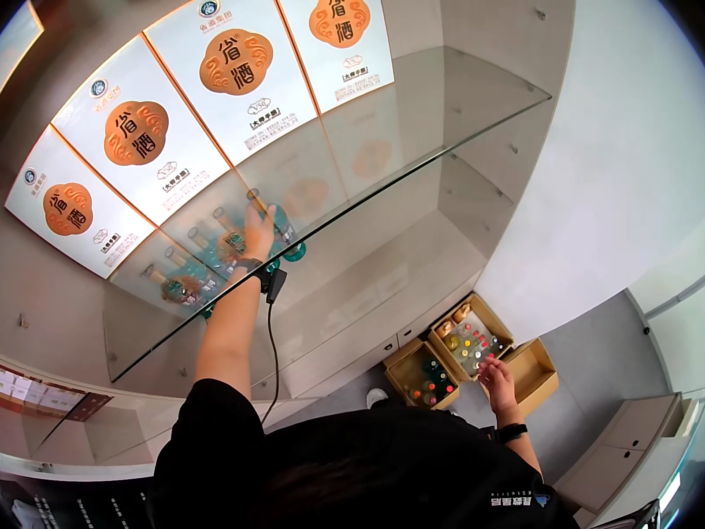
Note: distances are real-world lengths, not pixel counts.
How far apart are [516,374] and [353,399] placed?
102.1cm

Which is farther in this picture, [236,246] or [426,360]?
[426,360]

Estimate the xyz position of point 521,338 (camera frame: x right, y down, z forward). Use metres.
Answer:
(0.969, 0.414, 1.295)

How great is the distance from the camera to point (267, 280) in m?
0.524

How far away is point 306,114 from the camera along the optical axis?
40.6cm

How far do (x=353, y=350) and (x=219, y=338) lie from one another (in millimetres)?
742

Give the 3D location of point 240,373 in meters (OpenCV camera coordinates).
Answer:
(-0.160, 0.156, 0.342)

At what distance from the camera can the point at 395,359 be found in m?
1.404

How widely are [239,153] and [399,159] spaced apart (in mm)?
401

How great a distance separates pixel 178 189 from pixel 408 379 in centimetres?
149.0

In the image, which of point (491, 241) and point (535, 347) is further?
point (535, 347)

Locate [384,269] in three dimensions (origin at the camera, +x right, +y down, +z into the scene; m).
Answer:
(0.137, 0.020, 1.173)

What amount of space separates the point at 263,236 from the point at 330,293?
50.0 cm

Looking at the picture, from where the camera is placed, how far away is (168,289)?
1.842ft

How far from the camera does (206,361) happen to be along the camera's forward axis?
1.091ft

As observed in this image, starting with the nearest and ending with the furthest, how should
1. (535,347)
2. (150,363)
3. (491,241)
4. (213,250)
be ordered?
(150,363) < (213,250) < (491,241) < (535,347)

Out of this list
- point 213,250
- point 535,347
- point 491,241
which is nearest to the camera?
point 213,250

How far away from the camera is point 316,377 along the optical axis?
40.43 inches

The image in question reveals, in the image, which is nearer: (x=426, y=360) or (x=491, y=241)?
(x=491, y=241)

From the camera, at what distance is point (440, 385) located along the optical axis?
1.256m

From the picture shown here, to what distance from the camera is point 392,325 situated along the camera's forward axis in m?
1.063

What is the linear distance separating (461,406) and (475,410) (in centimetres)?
11.0

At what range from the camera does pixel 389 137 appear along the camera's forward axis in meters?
0.560
